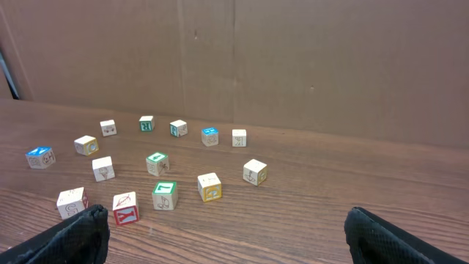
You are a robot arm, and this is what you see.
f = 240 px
- From the fingertips, how far forward (along the gripper axis) is the pale cube at 165,191? A rough figure will do.
- roughly 21 centimetres
- Q: lateral offset of the pale cube at 165,191 from the end effector's fingertips. A rough figure will do.
- left 10 centimetres
- which one closer to gripper, the white cube at 72,201 or the red-edged block at 126,215?
- the red-edged block
